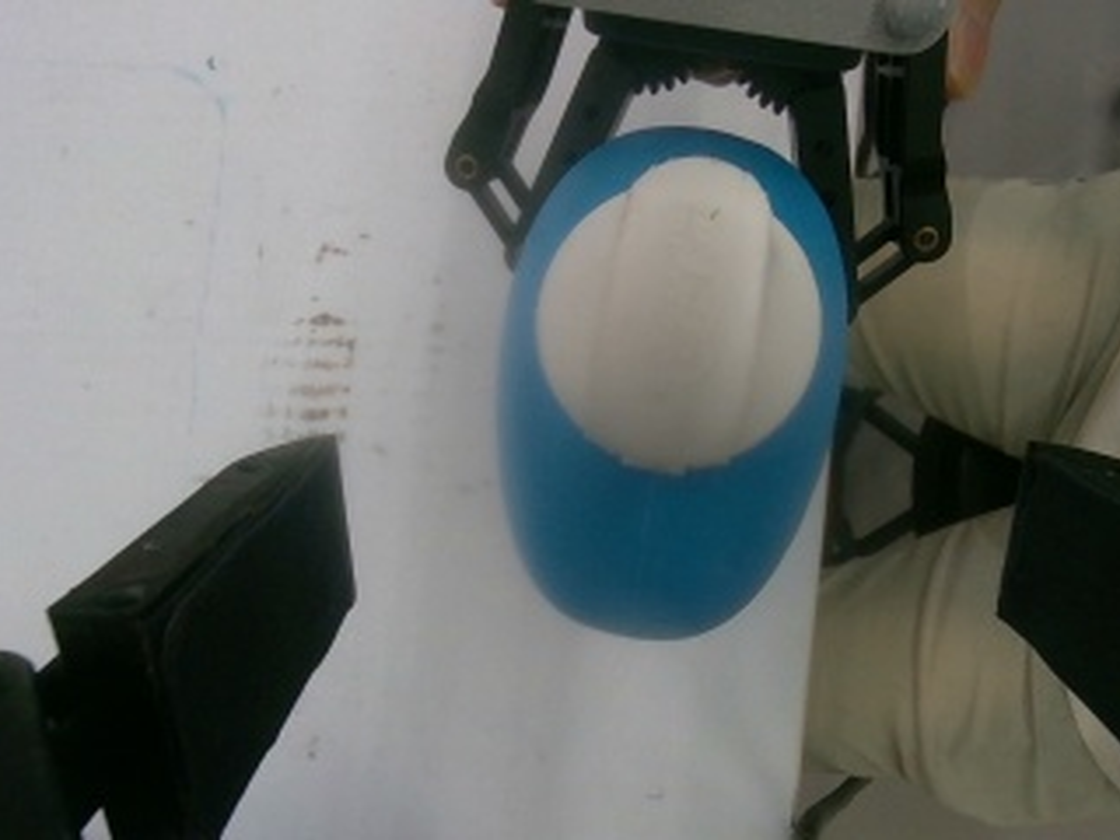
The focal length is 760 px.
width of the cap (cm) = 3.6
